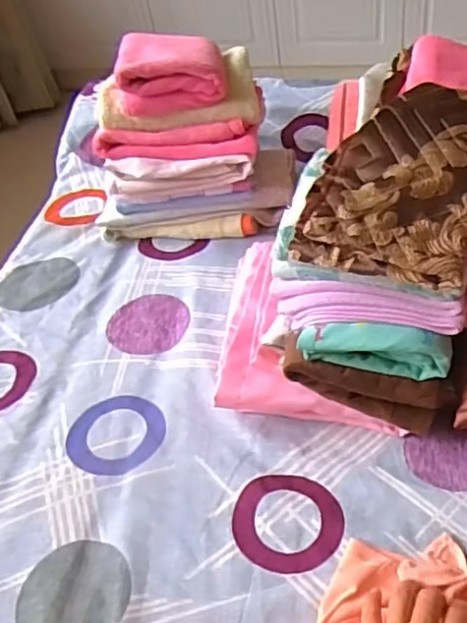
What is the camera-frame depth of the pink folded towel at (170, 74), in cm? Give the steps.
Edge pixels: (113, 74), (226, 74)
True size across the line of sight: about 13.5 cm
Apparent size = 226 - 113 = 113 px
Focal length: about 620 px
Depth = focal length * true size / apparent size = 620 * 13.5 / 113 = 74.1 cm
